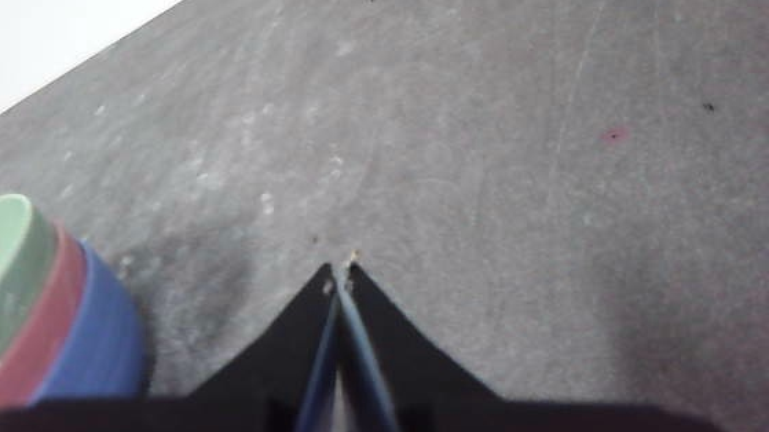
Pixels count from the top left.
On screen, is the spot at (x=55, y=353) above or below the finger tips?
Below
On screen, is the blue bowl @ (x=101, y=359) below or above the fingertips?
Below
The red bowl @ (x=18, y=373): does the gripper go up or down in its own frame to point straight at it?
Down
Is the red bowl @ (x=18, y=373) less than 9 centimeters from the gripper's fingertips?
No
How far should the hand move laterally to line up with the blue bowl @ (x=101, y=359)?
Left: 10.4 centimeters
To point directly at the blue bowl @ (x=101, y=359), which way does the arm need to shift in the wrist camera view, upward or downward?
Down
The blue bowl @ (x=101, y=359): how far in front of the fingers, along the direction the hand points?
10.8 centimeters
